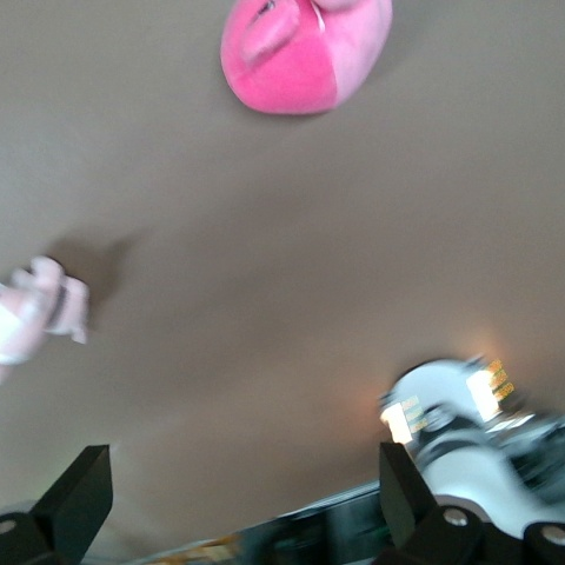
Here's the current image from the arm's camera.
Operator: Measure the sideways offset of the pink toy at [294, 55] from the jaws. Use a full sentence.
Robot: The lateral move that lines the hand up with the pink toy at [294, 55] is 1.3 in right.
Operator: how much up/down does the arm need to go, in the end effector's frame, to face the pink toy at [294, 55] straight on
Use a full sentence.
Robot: According to the wrist camera, the pink toy at [294, 55] sits relative to the claw's center line at 9.7 in up.
